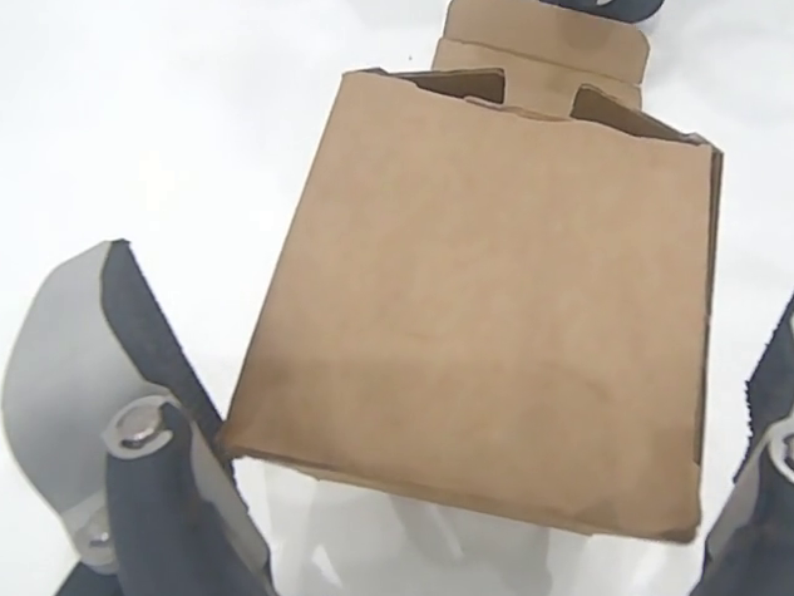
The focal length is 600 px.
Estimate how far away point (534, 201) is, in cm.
11.1
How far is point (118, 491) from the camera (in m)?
0.07
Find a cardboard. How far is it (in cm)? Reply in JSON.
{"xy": [484, 321], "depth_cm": 10.1}
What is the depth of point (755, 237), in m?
0.21
